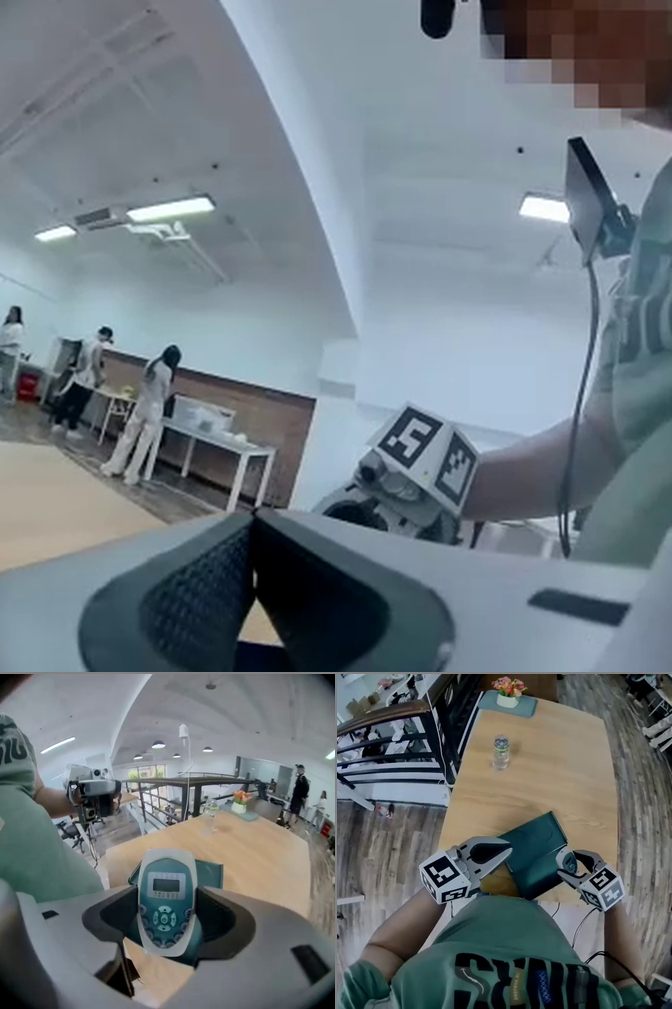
How far into the scene is point x=262, y=225, counting from the camera?
Estimated at 356 centimeters.
If I drew a straight line from point x=41, y=272 to point x=358, y=219, how long would it be?
approx 572 centimeters
Of point x=358, y=219 and point x=41, y=272, which sits deeper in the scene?
Point x=41, y=272 is the more distant one.
Which object has the greater depth, point x=100, y=356 or point x=94, y=158?
Point x=100, y=356.
When you look at this picture and think about how far things are from the camera, which would you say is nearer, point x=56, y=92 or point x=17, y=207?
Point x=56, y=92, by the look of it.
